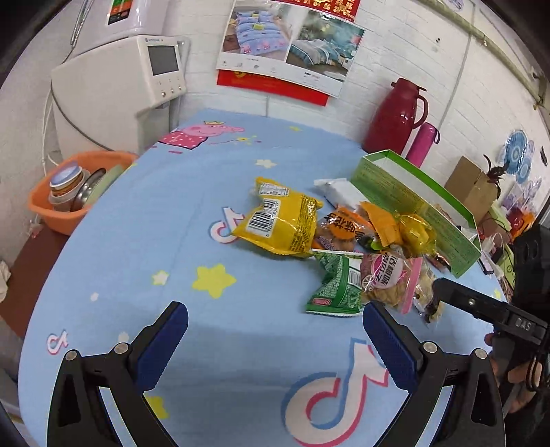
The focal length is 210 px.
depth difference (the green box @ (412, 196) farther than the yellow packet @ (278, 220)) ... 3 inches
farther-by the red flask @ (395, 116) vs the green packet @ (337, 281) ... 12 inches
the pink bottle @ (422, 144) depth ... 21 inches
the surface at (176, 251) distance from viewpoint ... 8 inches
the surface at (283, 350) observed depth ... 6 inches
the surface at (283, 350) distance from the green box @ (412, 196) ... 12 inches
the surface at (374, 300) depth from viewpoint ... 7 inches
